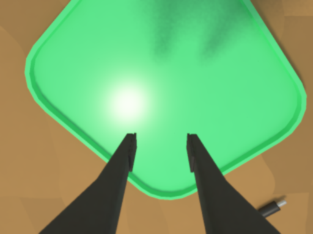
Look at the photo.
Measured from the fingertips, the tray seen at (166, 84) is 8.2 cm away.
